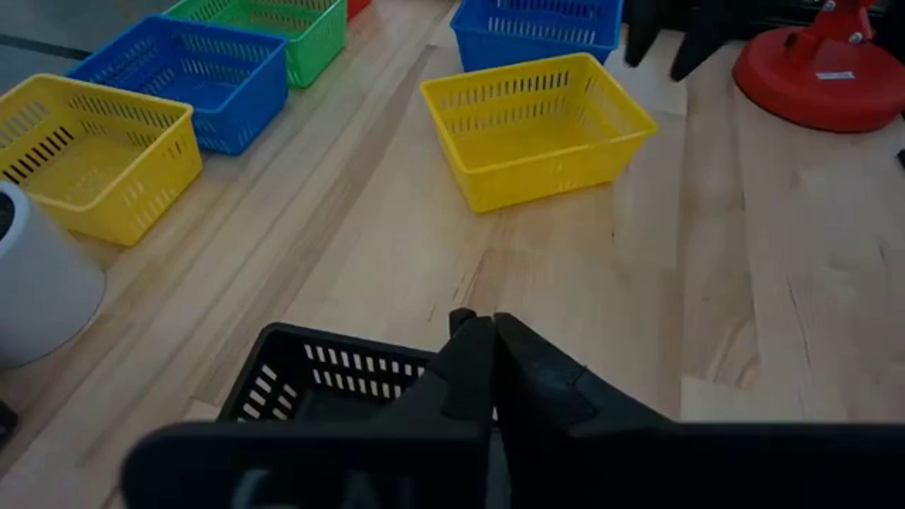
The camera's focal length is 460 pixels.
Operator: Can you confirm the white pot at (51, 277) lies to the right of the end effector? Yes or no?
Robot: no
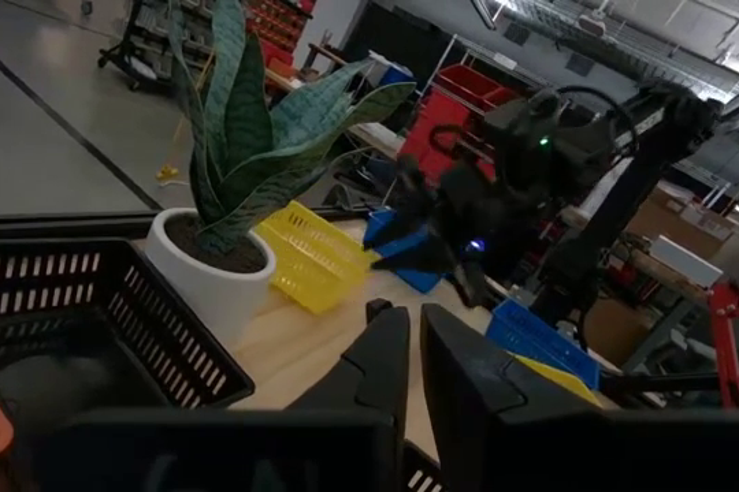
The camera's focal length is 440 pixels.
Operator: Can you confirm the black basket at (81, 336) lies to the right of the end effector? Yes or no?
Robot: no
